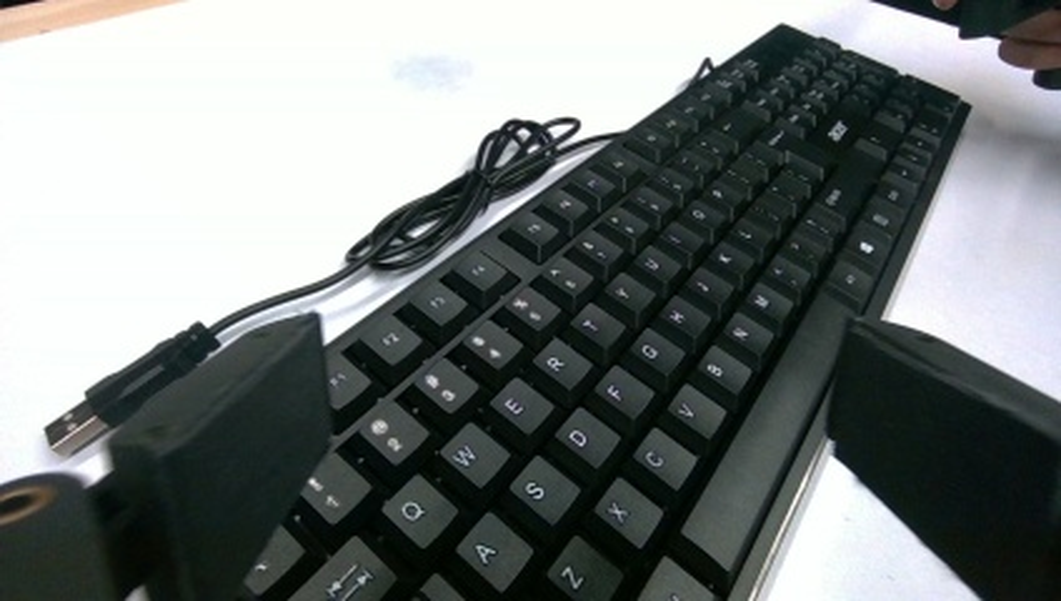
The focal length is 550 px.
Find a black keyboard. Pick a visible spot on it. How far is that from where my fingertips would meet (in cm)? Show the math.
Where the fingertips would meet: pixel (576, 336), depth ~ 11.4 cm
Black keyboard: pixel (579, 386), depth ~ 15.7 cm
Forward = object depth - fingertip depth = 15.7 - 11.4 = 4.3 cm
Right of the fingertips ~ 0.4 cm
Down from the fingertips ~ 1.7 cm
Distance = sqrt(forward**2 + right**2 + down**2) = sqrt(4.3**2 + 0.4**2 + 1.7**2) = 4.6 cm
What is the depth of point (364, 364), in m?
0.15
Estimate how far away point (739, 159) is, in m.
0.24
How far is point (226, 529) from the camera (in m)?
0.06
